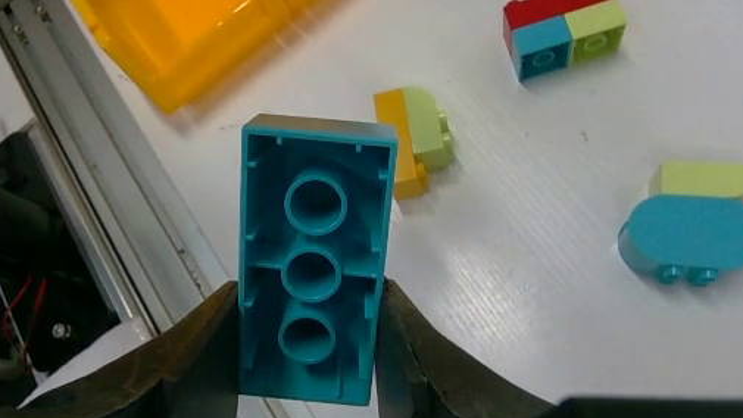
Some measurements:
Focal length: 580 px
The pale green lego near (430,134), length end to end? (in centimeters)
End to end, the pale green lego near (430,134) spans about 5.2 centimetres.
